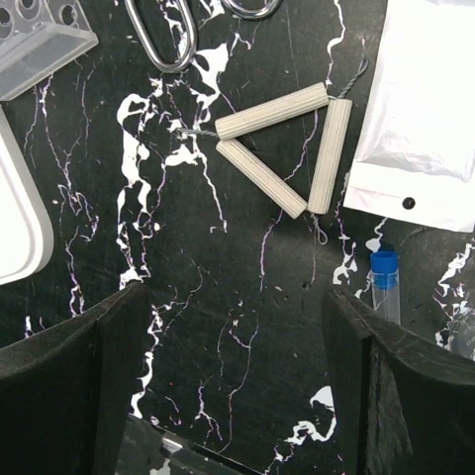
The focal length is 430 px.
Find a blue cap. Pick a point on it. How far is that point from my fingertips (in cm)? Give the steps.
Where the fingertips would meet: pixel (232, 292), depth ≈ 14.9 cm
Blue cap: pixel (384, 259), depth ≈ 20.7 cm
Forward = object depth − fingertip depth = 20.7 − 14.9 = 5.8 cm
Right of the fingertips ≈ 7.0 cm
Down from the fingertips ≈ -0.9 cm
Straight-line distance = √(forward² + right² + down²) = √(5.8² + 7.0² + (-0.9)²) = 9.1 cm
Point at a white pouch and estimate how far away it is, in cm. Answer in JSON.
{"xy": [456, 42], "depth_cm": 17.9}
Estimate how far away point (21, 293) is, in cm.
30.2
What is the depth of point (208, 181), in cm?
23.4
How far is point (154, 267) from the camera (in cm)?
26.1
